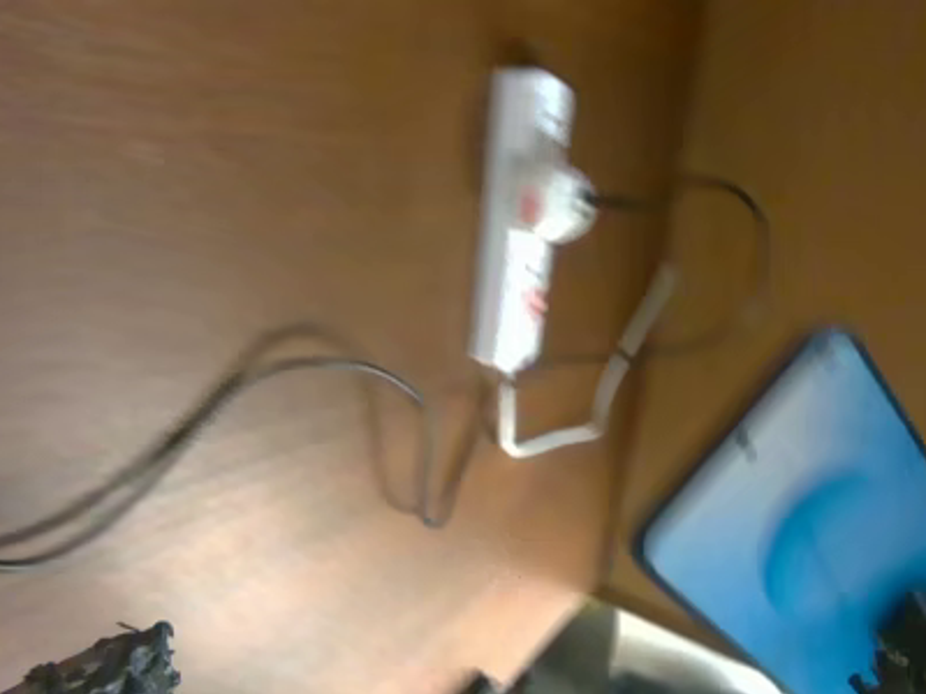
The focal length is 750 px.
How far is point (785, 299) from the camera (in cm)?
82.5
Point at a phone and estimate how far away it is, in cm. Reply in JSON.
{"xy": [809, 528], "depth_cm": 18.8}
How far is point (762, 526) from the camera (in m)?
0.180
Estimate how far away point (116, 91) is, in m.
0.281
